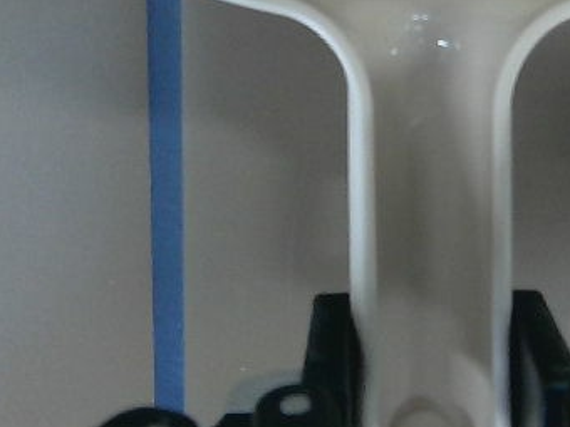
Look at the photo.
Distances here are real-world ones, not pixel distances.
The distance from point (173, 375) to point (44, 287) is 5.0 centimetres.
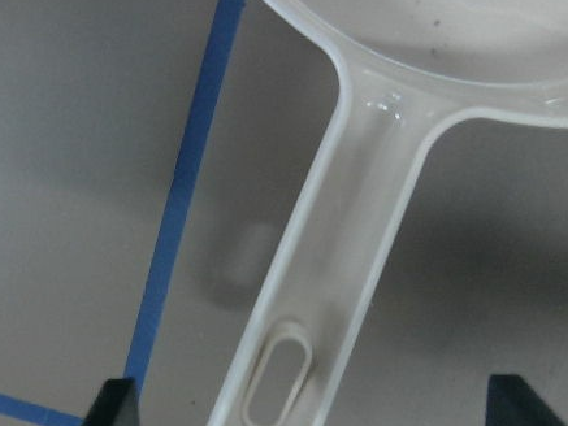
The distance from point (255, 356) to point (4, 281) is 13.8 centimetres.
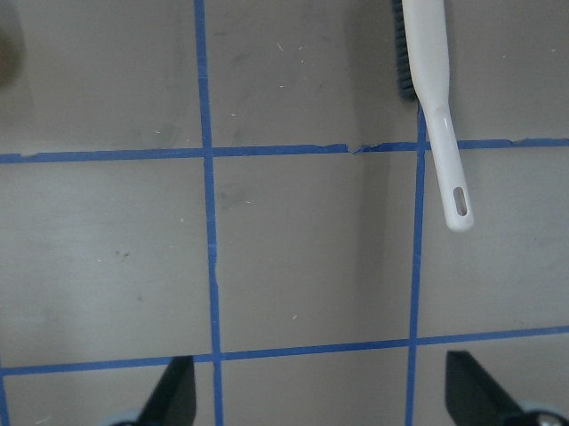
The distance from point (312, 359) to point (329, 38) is 36.6 centimetres.
